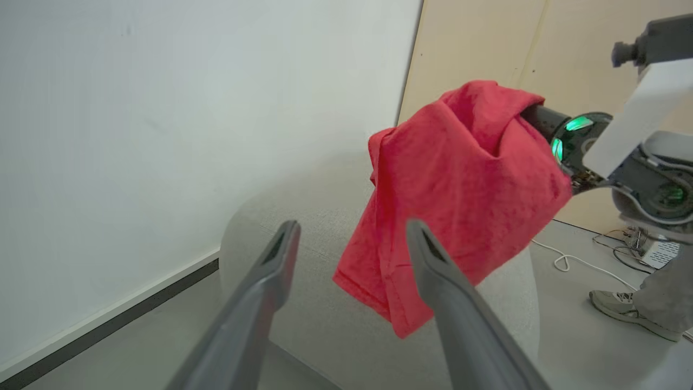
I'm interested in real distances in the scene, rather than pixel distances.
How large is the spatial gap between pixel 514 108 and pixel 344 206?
13.57 inches

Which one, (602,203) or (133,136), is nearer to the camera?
(133,136)

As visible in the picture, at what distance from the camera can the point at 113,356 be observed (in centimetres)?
52.6

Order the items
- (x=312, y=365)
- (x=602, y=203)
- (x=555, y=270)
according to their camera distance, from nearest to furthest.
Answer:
(x=312, y=365)
(x=555, y=270)
(x=602, y=203)

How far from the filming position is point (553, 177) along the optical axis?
0.543 ft

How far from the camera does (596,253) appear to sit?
118.4 cm

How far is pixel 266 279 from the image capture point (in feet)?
0.257

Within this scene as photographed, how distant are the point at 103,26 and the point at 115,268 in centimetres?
45.3

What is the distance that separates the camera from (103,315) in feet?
1.735

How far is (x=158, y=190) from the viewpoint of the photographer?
1.863 feet

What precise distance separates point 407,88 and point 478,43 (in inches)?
16.18

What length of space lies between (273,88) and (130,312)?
671 millimetres

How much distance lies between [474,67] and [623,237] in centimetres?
118.1

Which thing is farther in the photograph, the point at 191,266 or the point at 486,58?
the point at 486,58

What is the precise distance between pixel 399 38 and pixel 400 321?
1.517m

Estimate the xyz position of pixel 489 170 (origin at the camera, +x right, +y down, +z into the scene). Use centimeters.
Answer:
(9.3, -2.4, 17.1)

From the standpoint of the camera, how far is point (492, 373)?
0.055 metres

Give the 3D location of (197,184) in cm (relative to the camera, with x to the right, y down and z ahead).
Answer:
(-36.8, -5.5, 64.6)

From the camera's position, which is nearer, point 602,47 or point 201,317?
point 201,317

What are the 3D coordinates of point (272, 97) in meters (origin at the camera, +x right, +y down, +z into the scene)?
(-0.218, -0.316, 0.763)

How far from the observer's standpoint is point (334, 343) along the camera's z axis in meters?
0.409

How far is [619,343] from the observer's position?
0.734 meters

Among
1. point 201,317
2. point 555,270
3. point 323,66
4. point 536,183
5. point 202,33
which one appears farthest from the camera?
point 555,270
